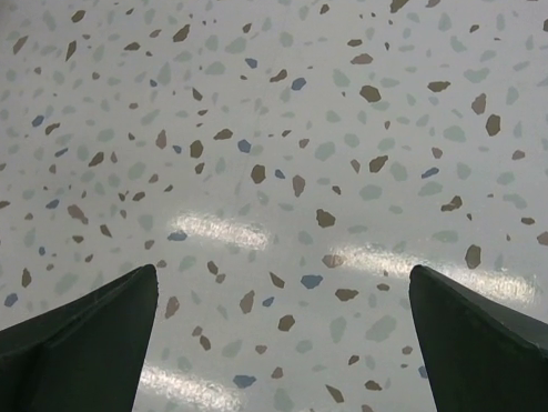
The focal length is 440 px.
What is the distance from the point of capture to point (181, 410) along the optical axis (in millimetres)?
372

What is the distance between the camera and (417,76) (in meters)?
0.407

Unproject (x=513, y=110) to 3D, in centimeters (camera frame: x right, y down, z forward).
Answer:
(21.0, -8.4, 37.8)

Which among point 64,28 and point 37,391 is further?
point 64,28

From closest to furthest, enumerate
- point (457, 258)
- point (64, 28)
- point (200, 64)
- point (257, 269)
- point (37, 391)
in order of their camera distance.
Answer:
point (37, 391)
point (457, 258)
point (257, 269)
point (200, 64)
point (64, 28)

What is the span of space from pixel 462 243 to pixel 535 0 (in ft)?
0.794

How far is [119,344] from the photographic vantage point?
11.4 centimetres

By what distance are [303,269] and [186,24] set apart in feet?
0.973

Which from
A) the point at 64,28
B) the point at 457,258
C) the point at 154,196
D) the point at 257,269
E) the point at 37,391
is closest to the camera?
the point at 37,391

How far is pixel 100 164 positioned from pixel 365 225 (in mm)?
278

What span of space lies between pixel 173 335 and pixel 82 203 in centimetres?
17.0

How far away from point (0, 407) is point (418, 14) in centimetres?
45.5

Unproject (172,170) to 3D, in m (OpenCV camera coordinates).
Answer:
(-0.100, -0.035, 0.438)

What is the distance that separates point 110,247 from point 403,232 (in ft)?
0.912

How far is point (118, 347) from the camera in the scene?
114 mm

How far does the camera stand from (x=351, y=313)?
1.190 feet

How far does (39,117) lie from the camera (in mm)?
494

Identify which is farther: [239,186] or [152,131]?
[152,131]

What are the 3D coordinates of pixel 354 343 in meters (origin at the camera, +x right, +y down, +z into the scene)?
(0.067, 0.114, 0.355)

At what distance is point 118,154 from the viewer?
45.7 centimetres

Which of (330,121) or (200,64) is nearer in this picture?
(330,121)

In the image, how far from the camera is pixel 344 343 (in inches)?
14.06

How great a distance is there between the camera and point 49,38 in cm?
52.3
